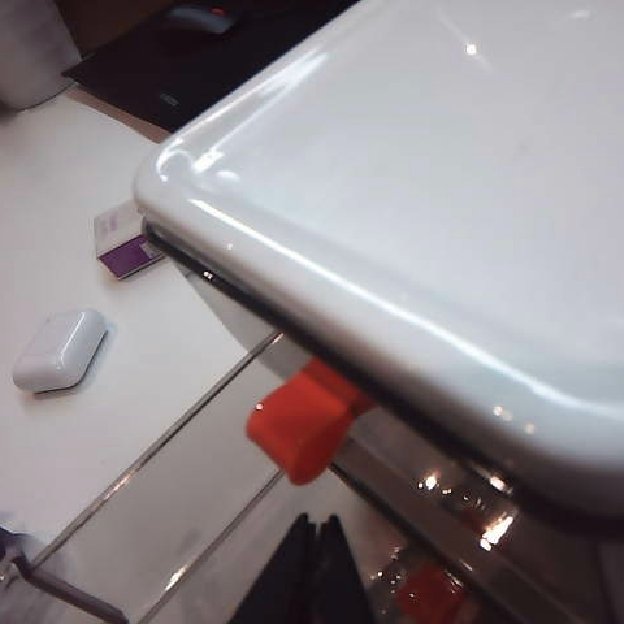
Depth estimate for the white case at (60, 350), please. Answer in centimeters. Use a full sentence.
The depth of the white case at (60, 350) is 34 centimeters.

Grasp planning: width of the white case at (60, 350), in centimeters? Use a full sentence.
In reality, the white case at (60, 350) is 6 centimeters wide.

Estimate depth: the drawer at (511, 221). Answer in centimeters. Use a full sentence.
In this image, the depth of the drawer at (511, 221) is roughly 8 centimeters.

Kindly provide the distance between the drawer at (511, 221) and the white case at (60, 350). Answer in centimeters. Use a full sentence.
The white case at (60, 350) lies at a distance from the drawer at (511, 221) of about 33 centimeters.

